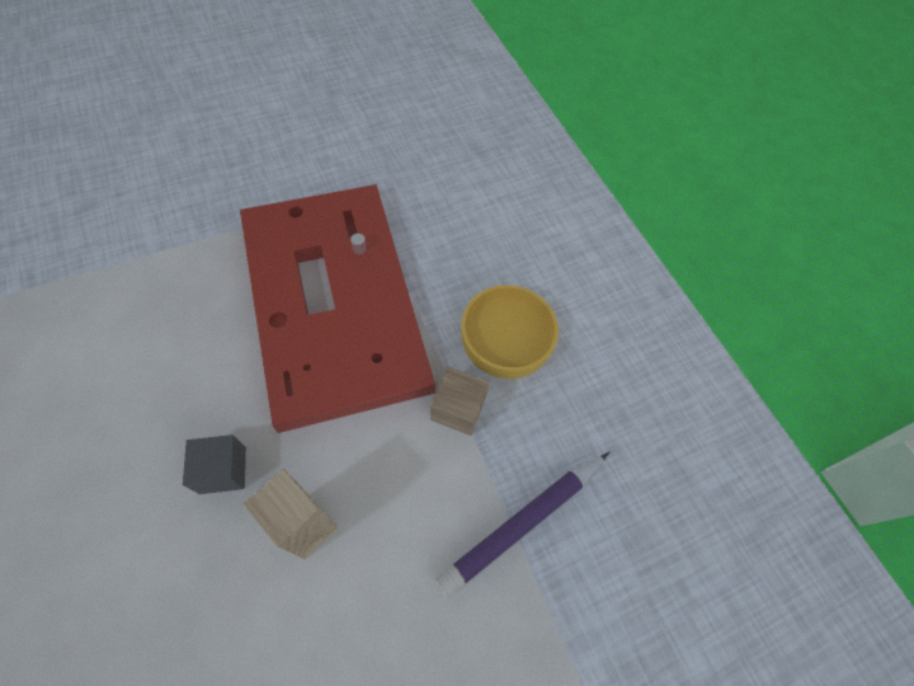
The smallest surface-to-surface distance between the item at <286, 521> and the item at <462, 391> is 9.5 cm.
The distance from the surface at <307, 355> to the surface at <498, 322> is 14.8 cm.
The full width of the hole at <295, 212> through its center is 1.2 cm.
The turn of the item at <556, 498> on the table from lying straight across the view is 37 degrees.
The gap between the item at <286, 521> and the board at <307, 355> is 4.8 cm.
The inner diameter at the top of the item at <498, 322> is 6.9 cm.
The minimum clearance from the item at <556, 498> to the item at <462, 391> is 6.1 cm.
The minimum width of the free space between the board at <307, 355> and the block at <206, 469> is 2.3 cm.
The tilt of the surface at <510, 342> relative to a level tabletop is 0 degrees.
